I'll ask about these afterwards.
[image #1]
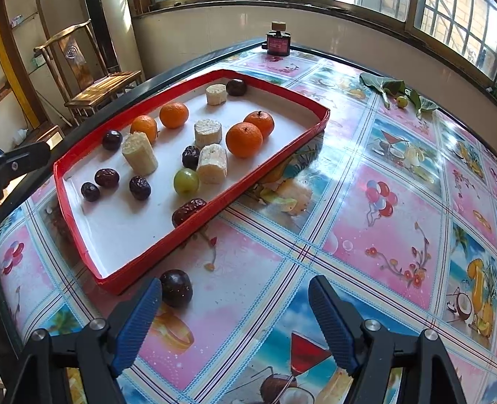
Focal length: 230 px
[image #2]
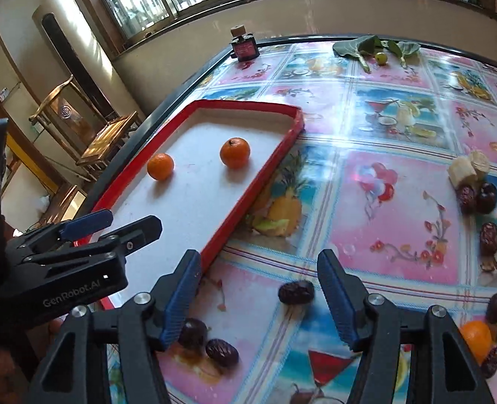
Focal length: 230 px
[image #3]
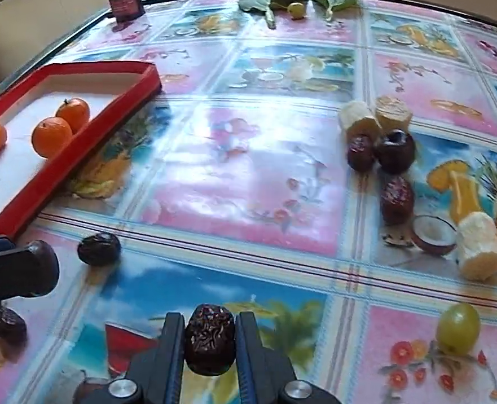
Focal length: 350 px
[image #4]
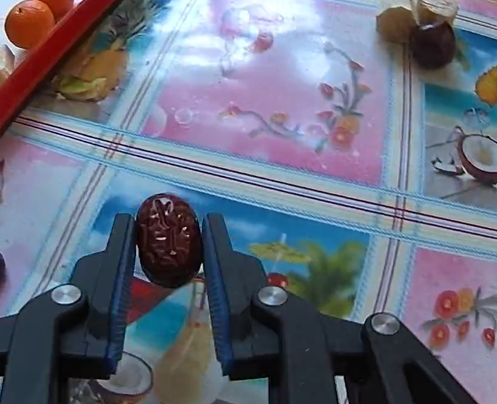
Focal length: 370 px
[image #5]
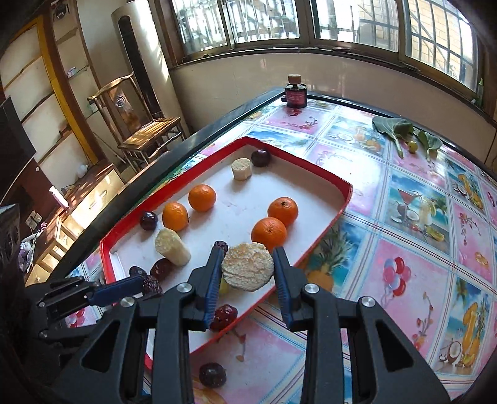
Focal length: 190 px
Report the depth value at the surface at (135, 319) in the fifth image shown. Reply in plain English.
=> I'd estimate 5.5 centimetres.
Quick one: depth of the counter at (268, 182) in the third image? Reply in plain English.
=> Roughly 21.6 centimetres.
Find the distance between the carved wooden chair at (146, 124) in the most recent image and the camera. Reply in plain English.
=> Looks like 134.3 centimetres.
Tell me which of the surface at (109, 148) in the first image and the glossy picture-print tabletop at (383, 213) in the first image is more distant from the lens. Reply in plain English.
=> I'd go with the surface at (109, 148) in the first image.
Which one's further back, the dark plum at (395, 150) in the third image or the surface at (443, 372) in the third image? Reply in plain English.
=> The dark plum at (395, 150) in the third image is deeper.
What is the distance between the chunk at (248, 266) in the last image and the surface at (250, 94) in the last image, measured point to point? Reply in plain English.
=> About 146.1 centimetres apart.
